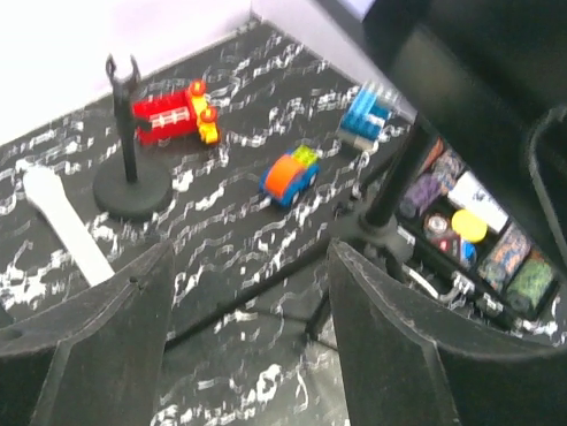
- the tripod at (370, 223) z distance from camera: 13.8 inches
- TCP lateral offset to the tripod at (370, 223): right: 3.6 inches
